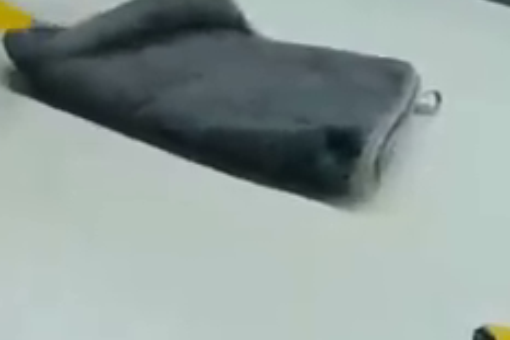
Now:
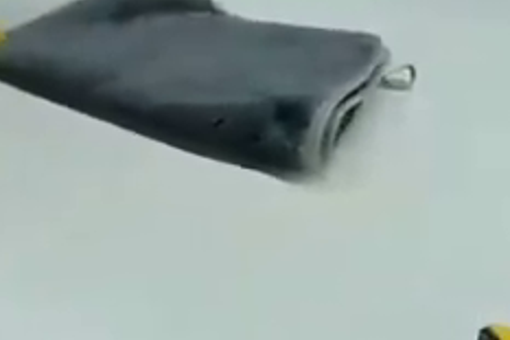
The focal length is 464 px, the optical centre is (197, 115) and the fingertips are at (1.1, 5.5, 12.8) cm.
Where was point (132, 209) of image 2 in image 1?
[154, 226]
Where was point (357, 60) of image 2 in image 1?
[391, 87]
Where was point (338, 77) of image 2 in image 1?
[382, 106]
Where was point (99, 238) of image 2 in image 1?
[120, 252]
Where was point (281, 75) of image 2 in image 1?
[321, 101]
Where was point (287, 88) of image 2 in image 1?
[332, 116]
